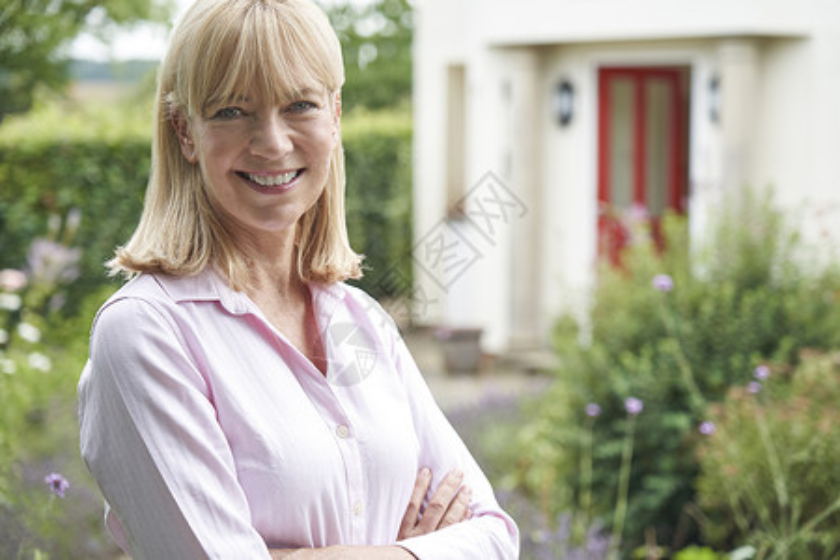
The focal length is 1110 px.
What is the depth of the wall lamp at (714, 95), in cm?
867.2
